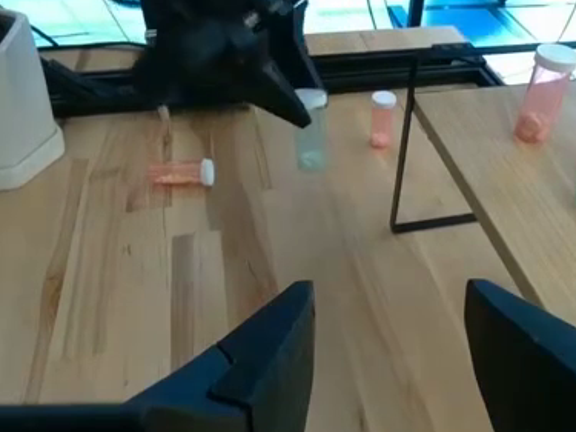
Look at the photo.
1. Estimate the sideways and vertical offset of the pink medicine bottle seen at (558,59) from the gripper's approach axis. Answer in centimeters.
right: 11.6 and up: 3.8
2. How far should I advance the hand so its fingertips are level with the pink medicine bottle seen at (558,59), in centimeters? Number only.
22.3
